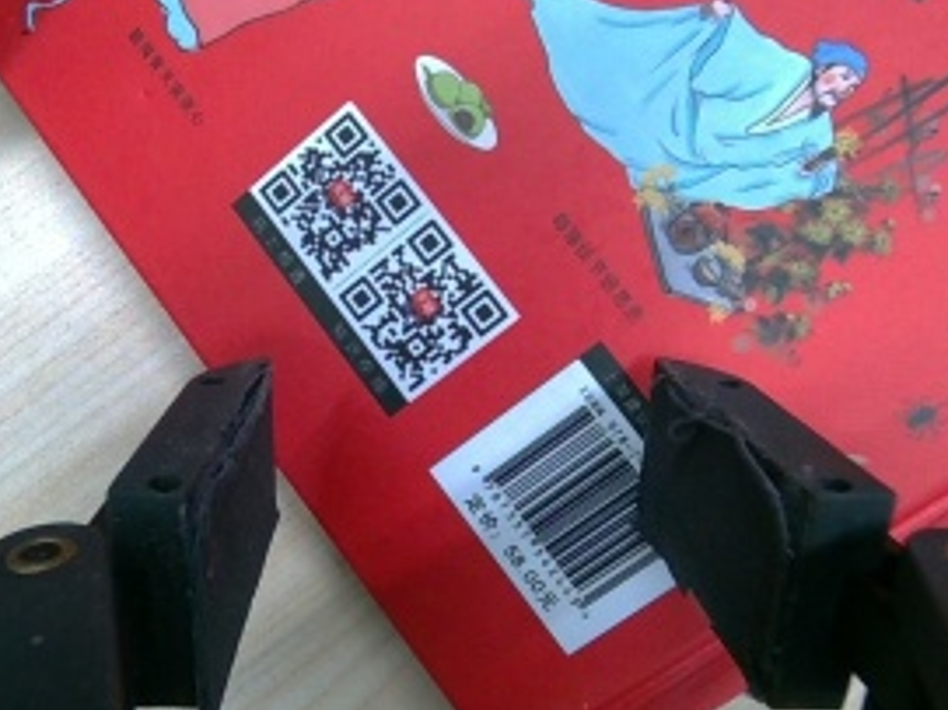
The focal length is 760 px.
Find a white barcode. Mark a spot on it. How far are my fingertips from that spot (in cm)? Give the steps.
Where the fingertips would meet: at (466, 425), depth: about 11.2 cm
White barcode: at (568, 487), depth: about 9.9 cm
Ahead = object depth - fingertip depth = 9.9 - 11.2 = -1.3 cm
Right of the fingertips: about 1.2 cm
Down from the fingertips: about 0.7 cm
Total distance = sqrt(ahead^2 + right^2 + down^2) = sqrt((-1.3)^2 + 1.2^2 + 0.7^2) = 1.9 cm
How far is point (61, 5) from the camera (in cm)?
12.7
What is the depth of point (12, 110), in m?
0.136
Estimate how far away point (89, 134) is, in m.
0.127
